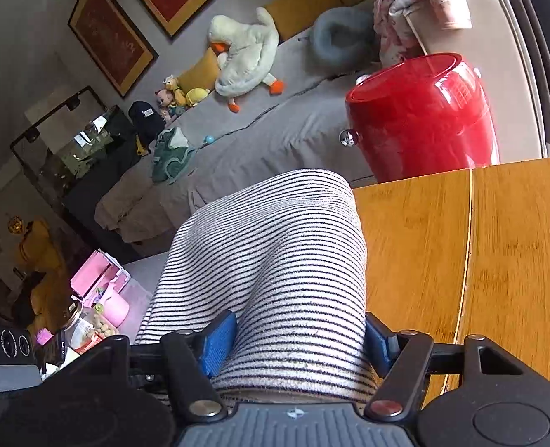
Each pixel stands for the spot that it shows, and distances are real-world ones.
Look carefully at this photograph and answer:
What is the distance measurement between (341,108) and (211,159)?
736mm

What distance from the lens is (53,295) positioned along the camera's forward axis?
170.8 cm

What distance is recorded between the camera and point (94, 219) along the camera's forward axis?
7.008 feet

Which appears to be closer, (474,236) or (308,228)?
(308,228)

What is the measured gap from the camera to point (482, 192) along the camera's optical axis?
0.190m

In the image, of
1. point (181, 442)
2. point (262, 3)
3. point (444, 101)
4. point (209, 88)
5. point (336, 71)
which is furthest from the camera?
point (209, 88)

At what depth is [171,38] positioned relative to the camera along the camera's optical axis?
1.735 meters

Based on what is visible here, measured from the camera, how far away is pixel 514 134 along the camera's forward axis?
550 millimetres

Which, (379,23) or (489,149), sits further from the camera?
(379,23)

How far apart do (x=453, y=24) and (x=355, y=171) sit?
0.506 m

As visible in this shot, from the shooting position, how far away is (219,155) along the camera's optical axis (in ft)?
4.396

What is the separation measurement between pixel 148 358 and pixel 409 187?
0.795ft

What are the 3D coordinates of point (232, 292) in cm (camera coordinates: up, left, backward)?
(-3.4, 2.1, -15.1)

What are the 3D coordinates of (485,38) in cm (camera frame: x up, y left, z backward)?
(40.7, -43.4, -44.9)

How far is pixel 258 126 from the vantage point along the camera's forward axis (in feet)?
4.089

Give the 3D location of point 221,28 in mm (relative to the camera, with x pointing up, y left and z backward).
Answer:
(1126, 322, -1498)

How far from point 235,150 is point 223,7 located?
100.4 centimetres

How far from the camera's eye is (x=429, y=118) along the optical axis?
385 millimetres

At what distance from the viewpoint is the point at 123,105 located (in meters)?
2.399

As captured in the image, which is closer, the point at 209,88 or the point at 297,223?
the point at 297,223

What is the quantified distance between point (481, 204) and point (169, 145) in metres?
2.006

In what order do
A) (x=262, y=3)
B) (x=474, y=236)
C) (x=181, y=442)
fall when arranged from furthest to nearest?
(x=262, y=3) → (x=474, y=236) → (x=181, y=442)

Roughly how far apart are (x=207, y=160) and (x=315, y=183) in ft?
4.269
